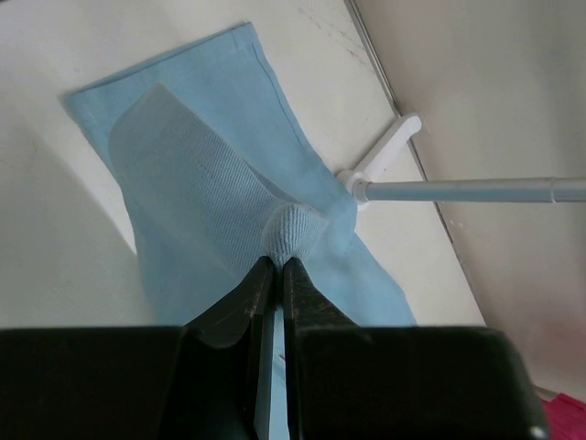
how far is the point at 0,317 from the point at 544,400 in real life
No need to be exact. approximately 87 centimeters
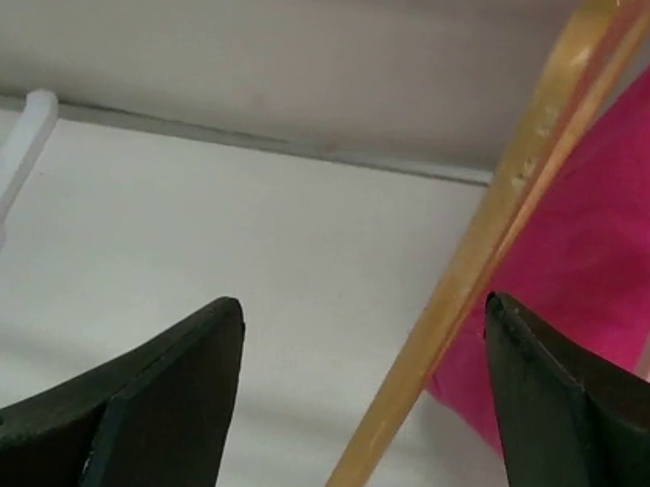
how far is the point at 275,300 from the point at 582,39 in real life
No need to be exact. approximately 47 centimeters
